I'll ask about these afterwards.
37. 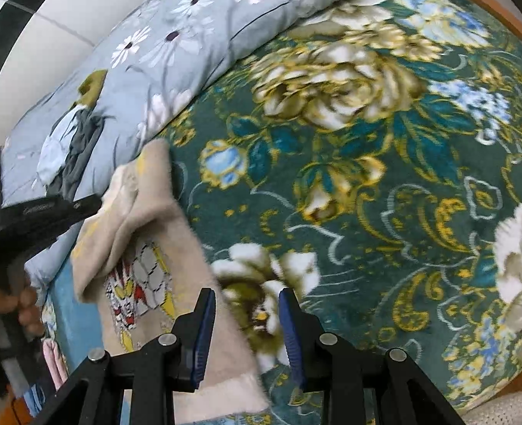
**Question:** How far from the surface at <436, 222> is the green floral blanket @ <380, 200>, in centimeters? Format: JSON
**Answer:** {"result_cm": 6.6}

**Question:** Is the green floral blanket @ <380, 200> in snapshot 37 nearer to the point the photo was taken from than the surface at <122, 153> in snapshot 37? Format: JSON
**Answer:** {"result": true}

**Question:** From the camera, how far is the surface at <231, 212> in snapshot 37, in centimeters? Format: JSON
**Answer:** {"result_cm": 29.5}

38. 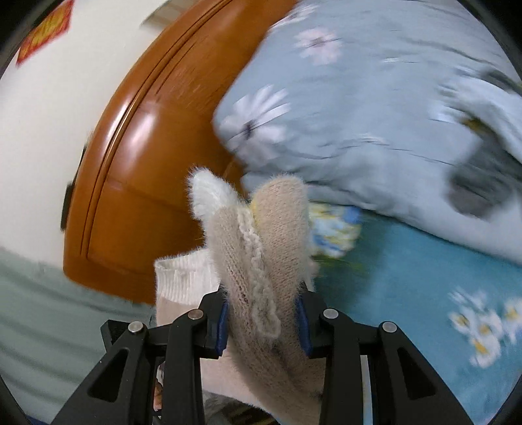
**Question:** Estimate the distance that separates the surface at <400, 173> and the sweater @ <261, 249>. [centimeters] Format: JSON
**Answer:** {"result_cm": 34.2}

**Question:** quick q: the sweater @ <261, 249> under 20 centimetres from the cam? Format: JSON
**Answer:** {"result": true}

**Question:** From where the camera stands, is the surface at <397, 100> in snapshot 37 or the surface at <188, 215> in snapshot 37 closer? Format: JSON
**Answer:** {"result": "surface at <397, 100> in snapshot 37"}

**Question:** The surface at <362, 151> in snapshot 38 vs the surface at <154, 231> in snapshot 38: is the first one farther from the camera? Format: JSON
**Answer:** {"result": false}

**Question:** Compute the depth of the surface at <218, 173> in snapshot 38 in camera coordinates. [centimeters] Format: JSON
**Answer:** {"result_cm": 67.8}

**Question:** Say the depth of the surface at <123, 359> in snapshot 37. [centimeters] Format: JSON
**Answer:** {"result_cm": 6.1}

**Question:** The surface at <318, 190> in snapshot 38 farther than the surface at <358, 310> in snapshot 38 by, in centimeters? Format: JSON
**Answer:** {"result_cm": 12.5}

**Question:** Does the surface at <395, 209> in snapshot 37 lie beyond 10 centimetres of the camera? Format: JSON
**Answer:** {"result": true}

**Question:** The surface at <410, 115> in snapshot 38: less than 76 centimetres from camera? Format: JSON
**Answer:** {"result": true}

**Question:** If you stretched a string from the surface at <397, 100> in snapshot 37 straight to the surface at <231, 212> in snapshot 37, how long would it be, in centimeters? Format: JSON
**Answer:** {"result_cm": 25.5}

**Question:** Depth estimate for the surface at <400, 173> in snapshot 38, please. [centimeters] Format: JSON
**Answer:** {"result_cm": 29.9}

